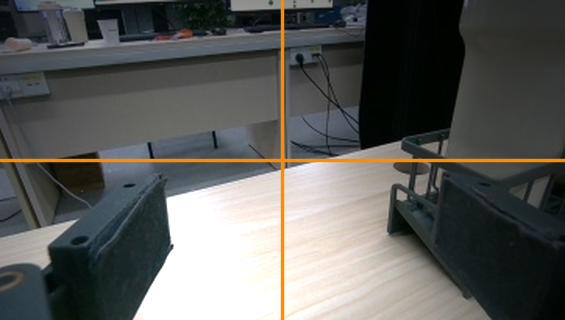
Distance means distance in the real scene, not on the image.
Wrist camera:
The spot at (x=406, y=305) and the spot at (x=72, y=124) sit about 147.3 cm from each other.
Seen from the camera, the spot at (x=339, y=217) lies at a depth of 37.4 cm.
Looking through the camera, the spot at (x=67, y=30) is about 155.9 cm away.
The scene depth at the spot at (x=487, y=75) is 24.5 cm.
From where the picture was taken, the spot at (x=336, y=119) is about 259.3 cm away.
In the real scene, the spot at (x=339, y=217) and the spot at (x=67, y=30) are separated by 173.5 cm, point to point.
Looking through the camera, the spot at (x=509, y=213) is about 7.3 cm away.
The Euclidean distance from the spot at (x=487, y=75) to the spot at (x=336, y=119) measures 237.5 cm.
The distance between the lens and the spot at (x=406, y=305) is 26.0 cm.
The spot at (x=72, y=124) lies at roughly 135.2 cm from the camera.
